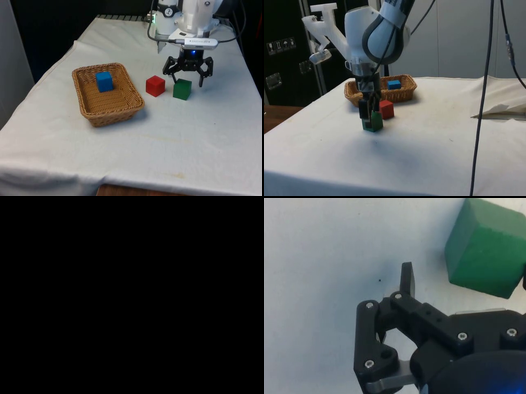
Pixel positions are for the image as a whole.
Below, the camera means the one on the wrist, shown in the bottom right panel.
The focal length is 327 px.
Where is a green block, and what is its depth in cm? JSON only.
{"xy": [491, 246], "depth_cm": 22.2}
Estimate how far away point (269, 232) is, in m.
0.269
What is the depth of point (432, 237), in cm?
27.4
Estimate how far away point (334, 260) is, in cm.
28.7
